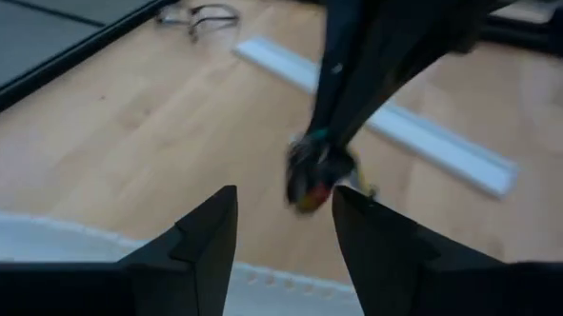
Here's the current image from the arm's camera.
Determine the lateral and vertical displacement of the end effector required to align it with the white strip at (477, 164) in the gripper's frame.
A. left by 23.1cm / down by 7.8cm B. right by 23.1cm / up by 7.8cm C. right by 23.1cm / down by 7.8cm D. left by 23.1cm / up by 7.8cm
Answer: C. right by 23.1cm / down by 7.8cm
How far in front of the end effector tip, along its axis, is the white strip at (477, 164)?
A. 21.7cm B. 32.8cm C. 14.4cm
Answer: A. 21.7cm
